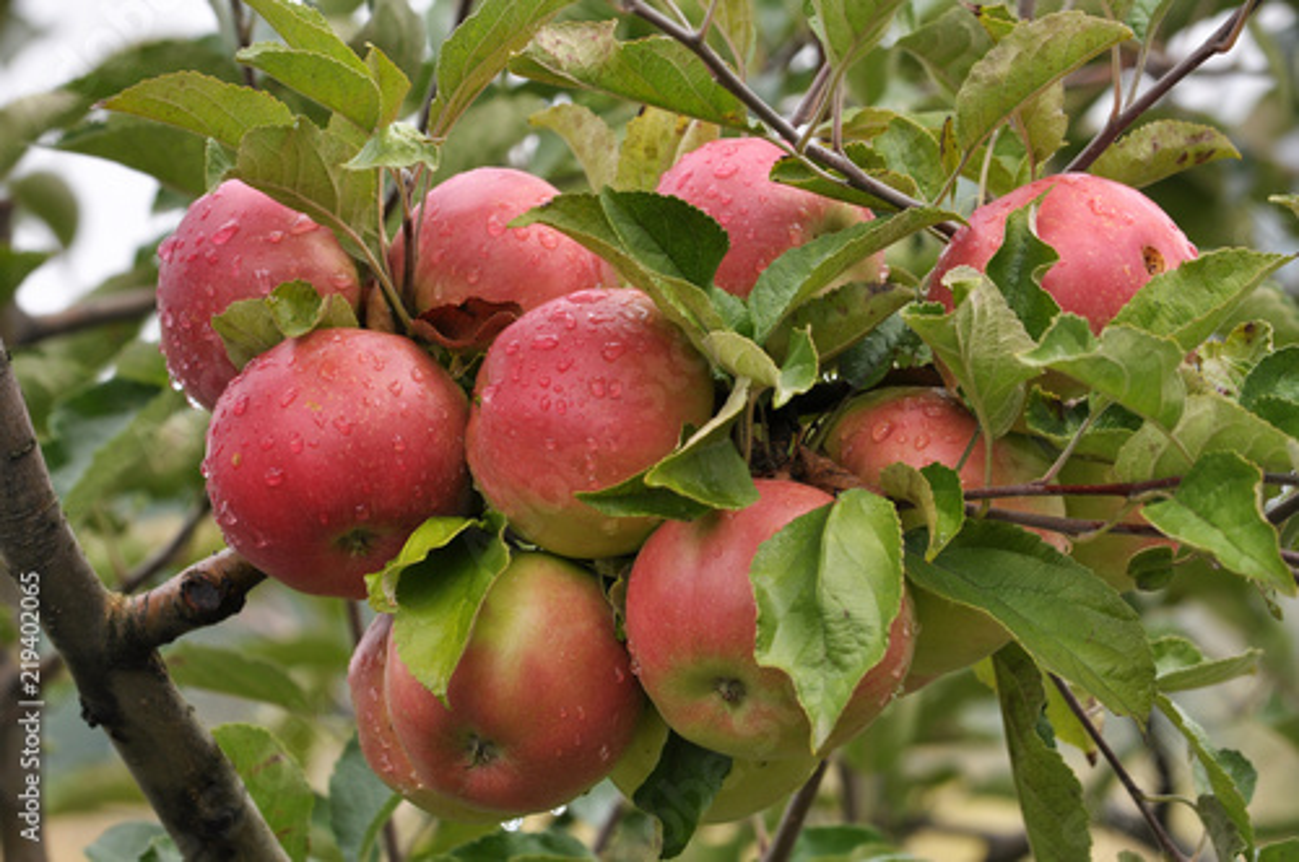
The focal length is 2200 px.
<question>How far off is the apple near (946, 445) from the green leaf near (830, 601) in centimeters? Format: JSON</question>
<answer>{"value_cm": 8.4}</answer>
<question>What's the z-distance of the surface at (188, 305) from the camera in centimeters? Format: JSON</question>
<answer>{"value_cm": 65.6}</answer>
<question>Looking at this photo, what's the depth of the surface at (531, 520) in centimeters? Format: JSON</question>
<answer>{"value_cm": 61.7}</answer>
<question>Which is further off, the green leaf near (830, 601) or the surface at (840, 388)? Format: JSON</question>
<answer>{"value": "surface at (840, 388)"}</answer>
